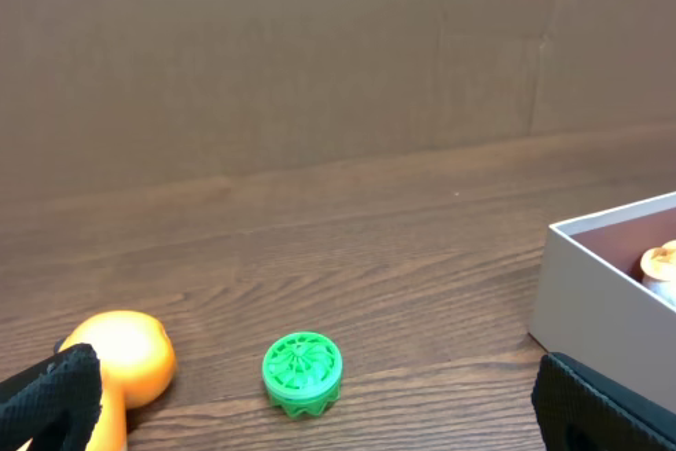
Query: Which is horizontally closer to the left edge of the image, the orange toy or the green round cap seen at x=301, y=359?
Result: the orange toy
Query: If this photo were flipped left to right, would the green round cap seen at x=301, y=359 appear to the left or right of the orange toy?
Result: left
